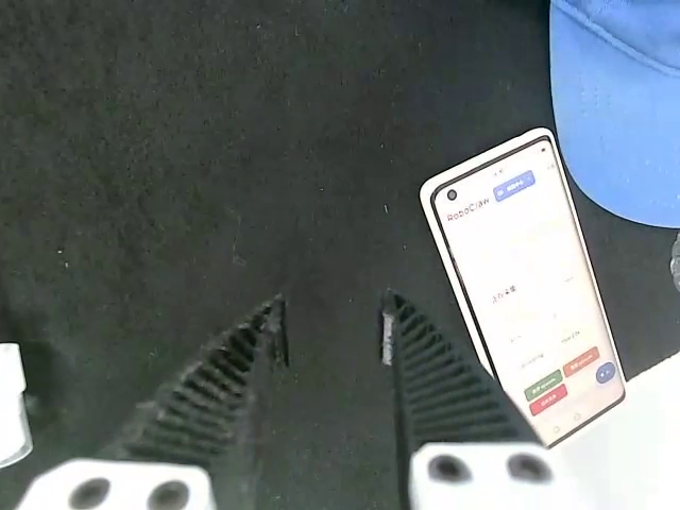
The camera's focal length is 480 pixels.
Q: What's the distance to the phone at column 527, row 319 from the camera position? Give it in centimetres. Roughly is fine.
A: 25
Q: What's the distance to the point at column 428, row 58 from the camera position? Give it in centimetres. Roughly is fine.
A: 22
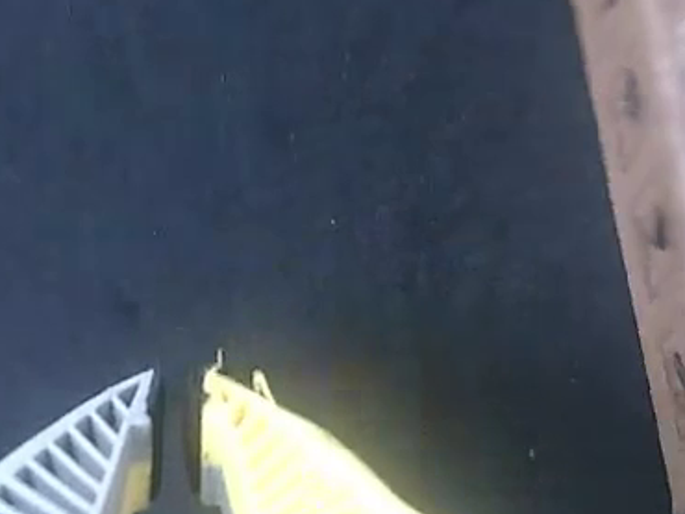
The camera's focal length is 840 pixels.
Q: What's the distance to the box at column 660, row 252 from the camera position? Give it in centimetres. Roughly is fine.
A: 19
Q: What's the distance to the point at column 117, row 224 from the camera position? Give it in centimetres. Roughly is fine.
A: 22
